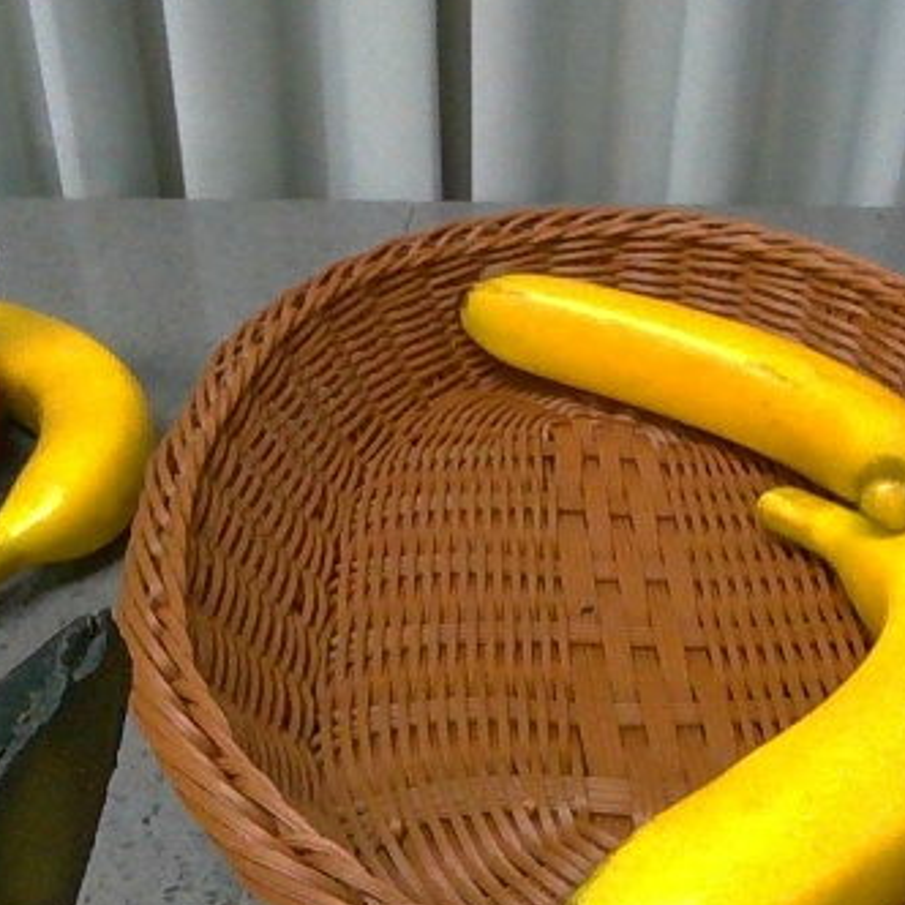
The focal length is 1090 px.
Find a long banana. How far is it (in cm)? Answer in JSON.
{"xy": [701, 369], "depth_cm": 37.2}
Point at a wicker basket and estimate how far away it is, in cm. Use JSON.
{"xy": [459, 609], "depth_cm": 32.2}
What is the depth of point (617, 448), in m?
0.393
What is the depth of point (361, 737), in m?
0.280
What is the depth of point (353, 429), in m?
0.382
